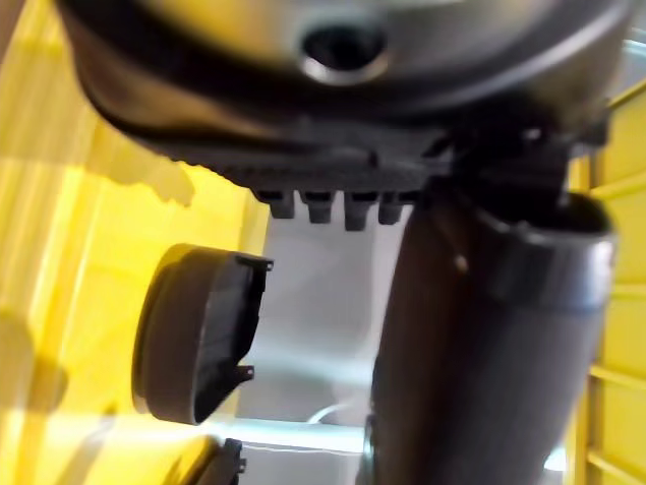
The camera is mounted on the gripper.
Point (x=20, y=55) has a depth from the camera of 11.7 cm.
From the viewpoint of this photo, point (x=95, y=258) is 15.3 cm away.
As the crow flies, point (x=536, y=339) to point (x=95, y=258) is 18.0 cm.
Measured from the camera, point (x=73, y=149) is 13.6 cm away.
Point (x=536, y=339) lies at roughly 3.7 cm from the camera.
